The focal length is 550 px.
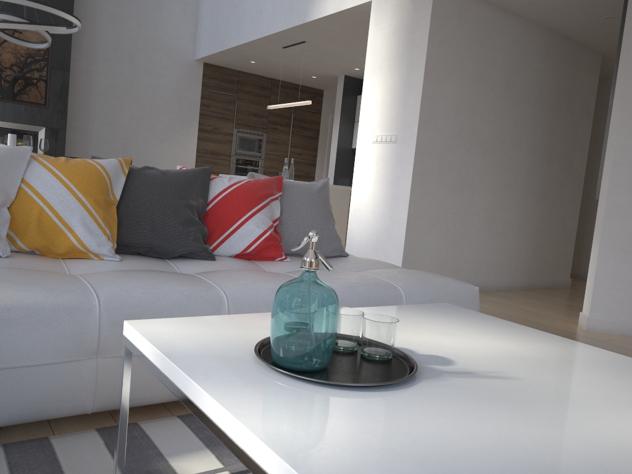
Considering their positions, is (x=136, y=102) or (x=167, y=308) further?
(x=136, y=102)

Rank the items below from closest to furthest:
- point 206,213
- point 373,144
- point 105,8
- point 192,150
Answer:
point 206,213, point 373,144, point 105,8, point 192,150

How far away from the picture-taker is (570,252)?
589 cm

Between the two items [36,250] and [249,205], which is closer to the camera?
[36,250]

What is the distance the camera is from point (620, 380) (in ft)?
3.86

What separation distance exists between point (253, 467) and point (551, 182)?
5.44 m

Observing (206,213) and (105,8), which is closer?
(206,213)

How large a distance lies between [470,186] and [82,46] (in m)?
5.49

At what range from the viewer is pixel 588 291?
3.87 meters

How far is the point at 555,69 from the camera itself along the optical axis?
530 centimetres

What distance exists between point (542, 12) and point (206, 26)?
189 inches

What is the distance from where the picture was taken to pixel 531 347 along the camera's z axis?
139cm

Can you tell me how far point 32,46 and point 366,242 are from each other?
367cm

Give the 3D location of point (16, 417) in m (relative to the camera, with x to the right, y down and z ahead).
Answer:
(-0.82, 0.49, 1.50)

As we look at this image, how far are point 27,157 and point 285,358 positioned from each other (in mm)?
1640

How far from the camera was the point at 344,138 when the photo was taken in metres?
8.25

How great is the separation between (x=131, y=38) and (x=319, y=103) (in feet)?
10.8

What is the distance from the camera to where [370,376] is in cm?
103

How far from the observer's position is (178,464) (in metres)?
1.48

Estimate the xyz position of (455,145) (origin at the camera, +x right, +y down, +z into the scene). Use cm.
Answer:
(118, -78, 464)

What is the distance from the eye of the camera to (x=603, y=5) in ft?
14.6

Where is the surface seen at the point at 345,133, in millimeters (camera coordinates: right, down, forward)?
(442, -1567, 8247)

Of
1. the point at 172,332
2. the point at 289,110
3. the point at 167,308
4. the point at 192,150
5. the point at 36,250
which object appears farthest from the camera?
the point at 289,110
